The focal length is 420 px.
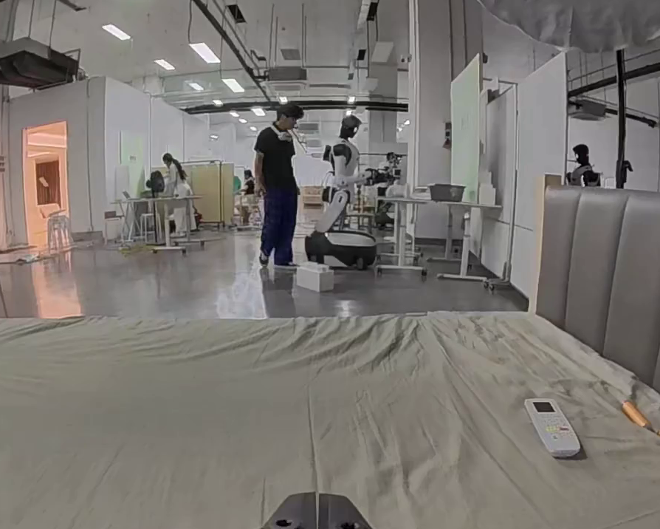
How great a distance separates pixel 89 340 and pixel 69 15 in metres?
7.677

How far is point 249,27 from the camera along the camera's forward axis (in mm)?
7002

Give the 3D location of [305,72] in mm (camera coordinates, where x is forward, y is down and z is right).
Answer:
(7125, -3476, -427)

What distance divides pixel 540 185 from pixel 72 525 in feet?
3.957

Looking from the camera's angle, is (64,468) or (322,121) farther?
(322,121)

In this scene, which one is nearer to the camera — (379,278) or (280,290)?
(280,290)

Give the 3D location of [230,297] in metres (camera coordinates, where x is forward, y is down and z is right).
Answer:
(3.280, 0.254, -0.794)

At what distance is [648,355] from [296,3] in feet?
25.717

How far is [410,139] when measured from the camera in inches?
226.30

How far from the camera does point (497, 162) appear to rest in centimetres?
373.6

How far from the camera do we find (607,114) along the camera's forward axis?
25.187ft

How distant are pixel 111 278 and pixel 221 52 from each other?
4993 millimetres

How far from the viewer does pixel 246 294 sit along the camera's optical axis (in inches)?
132.95

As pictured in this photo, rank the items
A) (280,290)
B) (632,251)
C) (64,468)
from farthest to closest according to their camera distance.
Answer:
1. (280,290)
2. (632,251)
3. (64,468)

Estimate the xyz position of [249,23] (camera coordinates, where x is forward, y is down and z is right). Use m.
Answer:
(6.937, -4.508, -1.447)

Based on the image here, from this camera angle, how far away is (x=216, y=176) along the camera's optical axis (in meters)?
6.824

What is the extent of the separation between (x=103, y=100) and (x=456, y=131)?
5691 mm

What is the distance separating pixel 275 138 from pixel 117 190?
416.6 centimetres

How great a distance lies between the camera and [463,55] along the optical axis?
5.557 metres

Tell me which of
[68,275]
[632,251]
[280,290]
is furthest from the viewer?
[68,275]

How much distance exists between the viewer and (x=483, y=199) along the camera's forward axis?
144.13 inches

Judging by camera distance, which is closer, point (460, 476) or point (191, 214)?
point (460, 476)

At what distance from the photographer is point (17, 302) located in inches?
126.84
